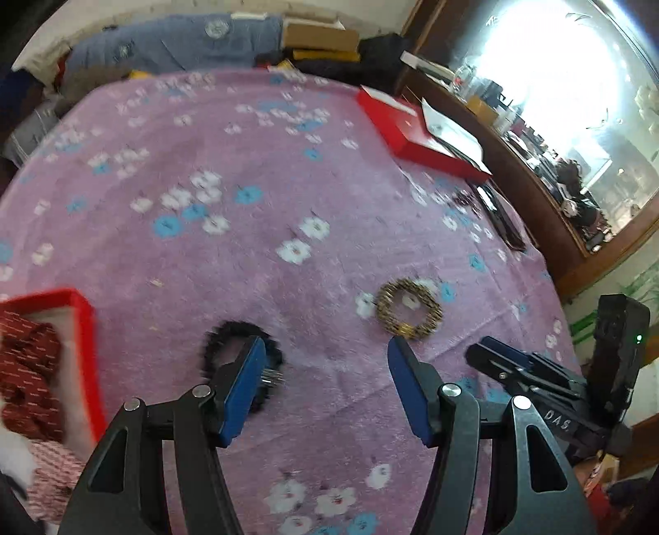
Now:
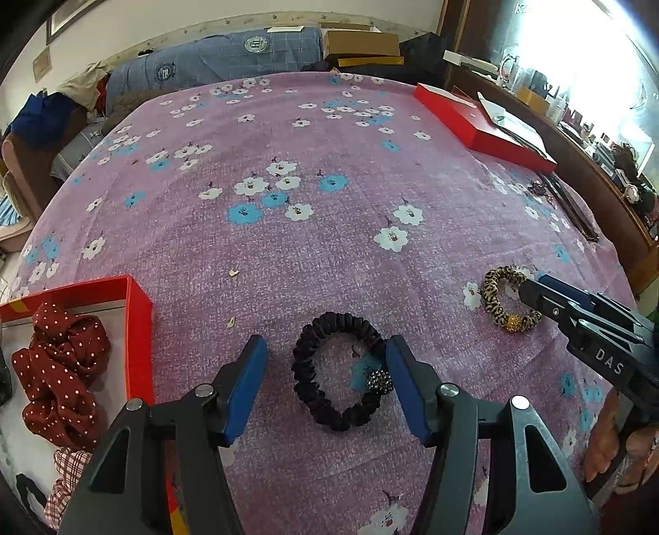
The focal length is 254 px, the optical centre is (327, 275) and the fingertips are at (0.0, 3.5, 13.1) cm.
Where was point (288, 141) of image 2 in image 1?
[215, 149]
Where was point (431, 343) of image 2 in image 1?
[319, 346]
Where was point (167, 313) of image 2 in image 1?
[104, 318]
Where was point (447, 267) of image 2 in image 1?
[342, 278]
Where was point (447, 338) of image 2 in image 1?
[336, 343]
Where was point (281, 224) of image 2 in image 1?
[198, 237]
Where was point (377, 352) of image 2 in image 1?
[270, 353]
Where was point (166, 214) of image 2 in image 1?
[102, 223]
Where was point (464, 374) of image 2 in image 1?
[350, 375]
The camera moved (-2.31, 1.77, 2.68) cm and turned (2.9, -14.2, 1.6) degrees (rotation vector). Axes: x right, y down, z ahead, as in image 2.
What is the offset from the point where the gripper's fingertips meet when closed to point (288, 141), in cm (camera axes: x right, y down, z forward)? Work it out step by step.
Match in image 1: (215, 149)
Lens distortion: too large to triangulate
Depth ≈ 24.0 cm
Right of the camera ≈ -4.2 cm
Down from the camera ≈ -14.2 cm
Offset = (right, down, depth) − fingertips = (-4.2, -14.2, 24.0) − (0.0, 3.5, 13.1) = (-4.2, -17.7, 10.9) cm
Between the fingers? no
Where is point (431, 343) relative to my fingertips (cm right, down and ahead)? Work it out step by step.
Match in image 1: (319, 346)
Lens distortion: too large to triangulate
Depth ≈ 13.5 cm
Right of the camera ≈ 6.0 cm
Down from the camera ≈ 3.9 cm
Offset = (right, down, depth) − fingertips = (6.0, 3.9, 13.5) − (0.0, 3.5, 13.1) = (6.0, 0.4, 0.4) cm
Between the fingers? no
